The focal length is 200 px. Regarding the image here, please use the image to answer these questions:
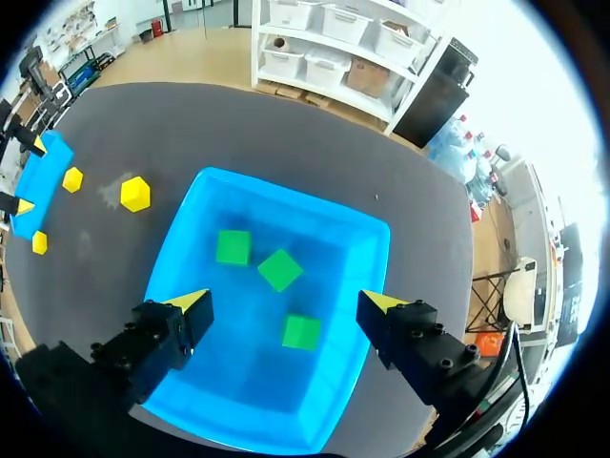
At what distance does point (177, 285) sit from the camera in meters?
0.156

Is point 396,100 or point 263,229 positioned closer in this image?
point 263,229

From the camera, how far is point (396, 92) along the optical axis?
1.171 m

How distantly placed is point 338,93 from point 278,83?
1.529ft

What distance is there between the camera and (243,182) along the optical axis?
15.3 centimetres

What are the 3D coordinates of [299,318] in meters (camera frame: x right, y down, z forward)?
(0.005, 0.079, 0.156)

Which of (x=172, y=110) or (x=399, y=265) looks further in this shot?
(x=172, y=110)

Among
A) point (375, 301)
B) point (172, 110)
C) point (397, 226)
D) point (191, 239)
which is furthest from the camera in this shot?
point (172, 110)

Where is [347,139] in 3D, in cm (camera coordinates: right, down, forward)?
(8.0, -12.4, 27.5)

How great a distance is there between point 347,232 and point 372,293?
85 mm

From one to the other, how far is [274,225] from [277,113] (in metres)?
0.188

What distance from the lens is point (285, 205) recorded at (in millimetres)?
159

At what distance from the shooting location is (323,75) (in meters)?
1.056

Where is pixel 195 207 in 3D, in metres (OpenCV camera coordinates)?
(-0.082, -0.013, 0.155)

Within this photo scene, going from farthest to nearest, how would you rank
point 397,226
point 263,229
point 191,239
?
point 397,226 > point 263,229 > point 191,239

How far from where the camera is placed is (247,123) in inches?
10.44

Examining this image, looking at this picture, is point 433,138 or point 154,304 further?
point 433,138

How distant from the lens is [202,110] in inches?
10.59

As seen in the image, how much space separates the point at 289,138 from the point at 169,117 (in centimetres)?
21.3

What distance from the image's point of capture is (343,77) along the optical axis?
3.777 ft

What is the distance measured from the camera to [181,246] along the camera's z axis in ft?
0.491

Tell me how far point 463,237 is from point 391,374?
0.246m

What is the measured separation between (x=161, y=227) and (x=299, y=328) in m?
0.188
